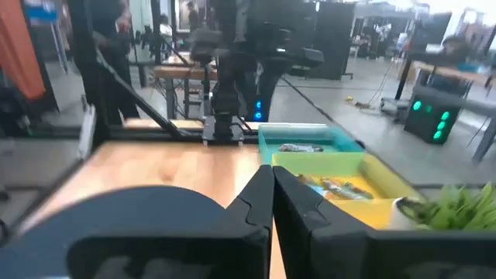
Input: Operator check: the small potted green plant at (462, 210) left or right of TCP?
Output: right
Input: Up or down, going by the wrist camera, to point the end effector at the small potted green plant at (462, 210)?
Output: down
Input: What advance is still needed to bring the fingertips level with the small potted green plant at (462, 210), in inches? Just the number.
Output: 7.0
